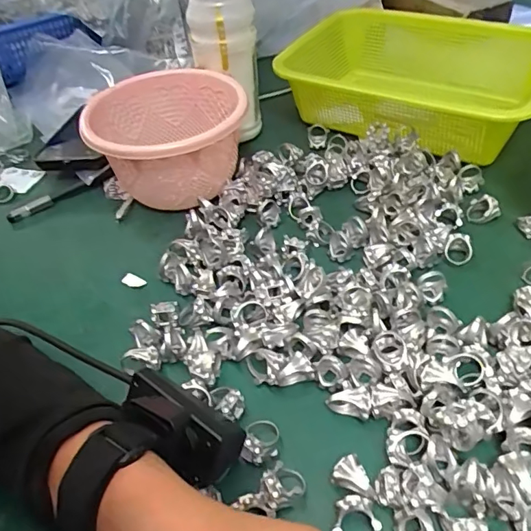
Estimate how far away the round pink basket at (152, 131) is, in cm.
46.4
